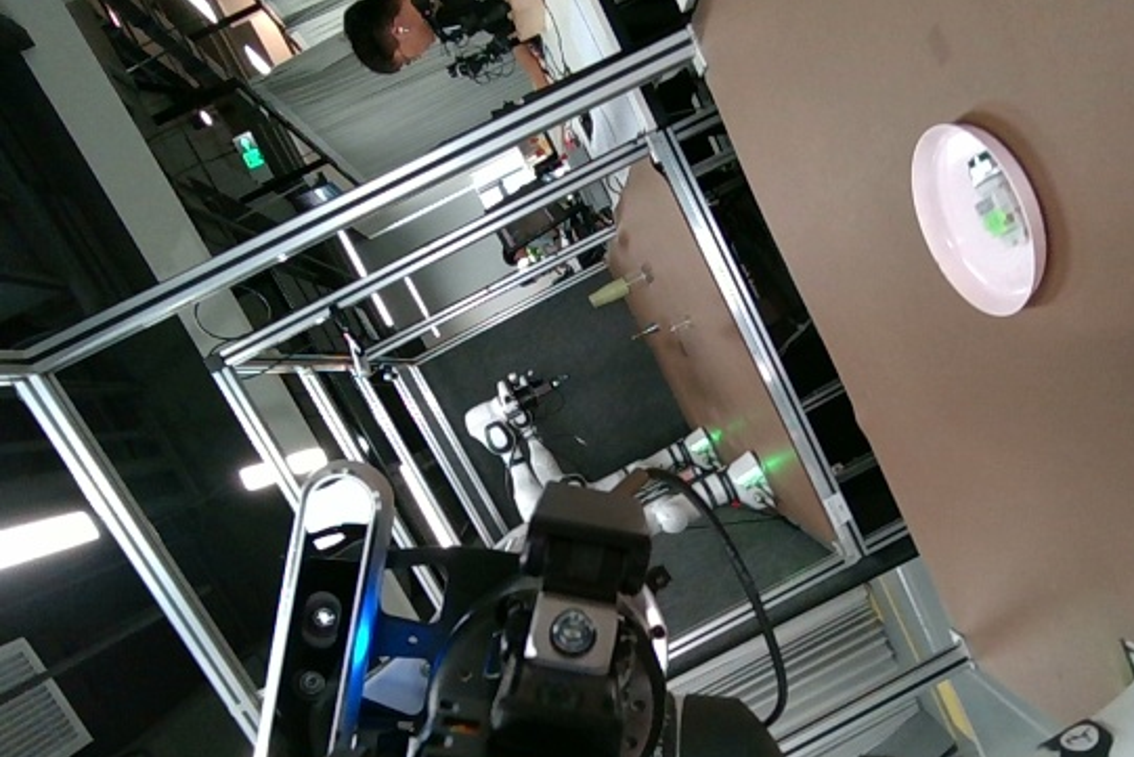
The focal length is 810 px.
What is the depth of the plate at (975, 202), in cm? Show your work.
Real size ~ 18.5 cm
Edge pixels: (935, 126), (1024, 304)
Apparent size = sqrt((1024 - 935)**2 + (304 - 126)**2) = 199 px
Depth = focal length * real size / apparent size = 810 * 18.5 / 199 = 75.3 cm
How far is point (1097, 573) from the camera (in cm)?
88.6
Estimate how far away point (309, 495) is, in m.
0.279
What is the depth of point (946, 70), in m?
0.708
